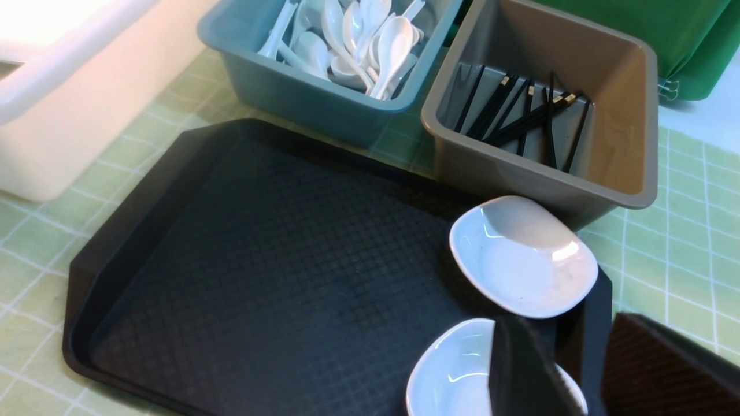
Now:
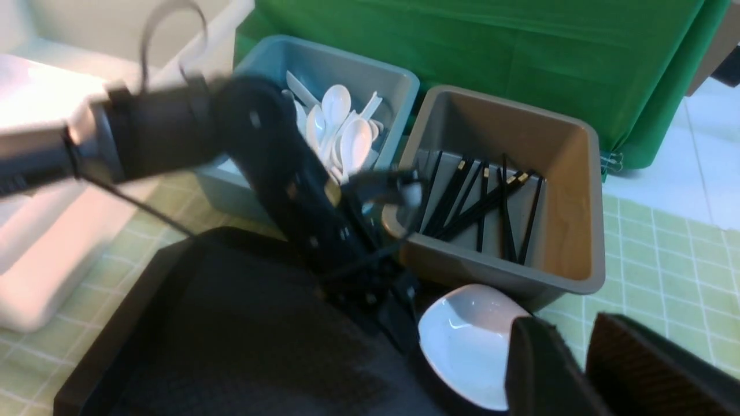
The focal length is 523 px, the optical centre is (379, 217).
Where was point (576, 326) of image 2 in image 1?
[615, 249]
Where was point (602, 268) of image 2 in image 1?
[654, 187]
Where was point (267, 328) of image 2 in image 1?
[291, 221]
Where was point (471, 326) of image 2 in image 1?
[506, 239]
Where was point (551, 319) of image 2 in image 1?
[590, 241]
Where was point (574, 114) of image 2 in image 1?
[633, 32]
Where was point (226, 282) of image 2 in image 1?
[251, 173]
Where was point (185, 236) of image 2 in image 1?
[210, 123]
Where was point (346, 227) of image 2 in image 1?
moved
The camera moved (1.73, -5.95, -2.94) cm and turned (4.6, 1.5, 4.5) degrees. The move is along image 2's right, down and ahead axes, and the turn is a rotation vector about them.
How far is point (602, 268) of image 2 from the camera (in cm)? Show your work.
Same point in image 1: (654, 187)
Lens distortion: small
Corrected for the turn = (654, 187) rotated by (-4.6, -1.5, -4.5) degrees = (634, 208)
Parallax in y = 208 - 268 = -60 px
Pixels from centre = 208 - 217 = -9 px
Depth = (focal length * move down - pixels from centre * move ahead) / parallax = (523 * (-5.95) - (-9) * (-2.94)) / (-60) = (-3111.85 - 26.46) / (-60) = -3138.31 / (-60) = 52.3 cm
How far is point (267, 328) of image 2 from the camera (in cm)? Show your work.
Same point in image 1: (291, 221)
Lens distortion: small
Corrected for the turn = (291, 221) rotated by (-4.6, -1.5, -4.5) degrees = (279, 271)
Parallax in y = 271 - 328 = -57 px
Pixels from centre = 271 - 217 = 54 px
Depth = (focal length * move down - pixels from centre * move ahead) / parallax = (523 * (-5.95) - 54 * (-2.94)) / (-57) = (-3111.85 - (-158.76)) / (-57) = -2953.09 / (-57) = 51.8 cm
